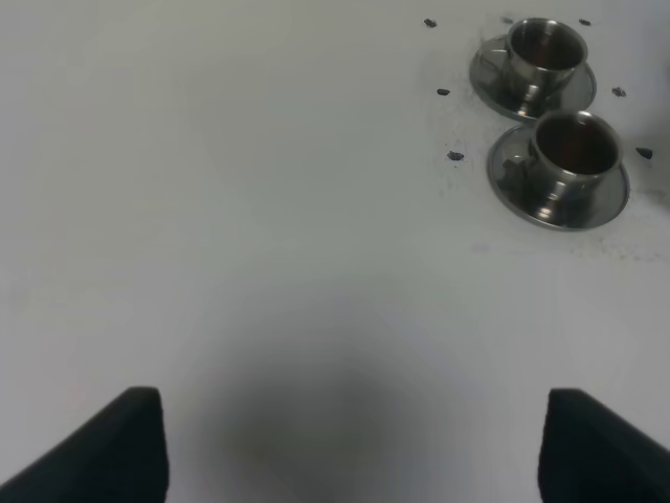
1. Is the spot at <463, 261> or is the spot at <385, 20> the farther one from the camera?
The spot at <385, 20>
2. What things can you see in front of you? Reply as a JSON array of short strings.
["two metal cups", "two metal saucers", "pale tabletop", "small dark marks or bits", "two dark gripper fingers"]
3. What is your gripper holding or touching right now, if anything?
Nothing, it's empty
4. Can you measure the cups at <571, 152> to the spot at <350, 281>? Answer in millimeters. No need to be exact.
167mm
5. Which sits in front relative to the camera, the cups at <571, 152> or the spot at <277, 391>?
The spot at <277, 391>
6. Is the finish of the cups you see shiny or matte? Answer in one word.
Shiny
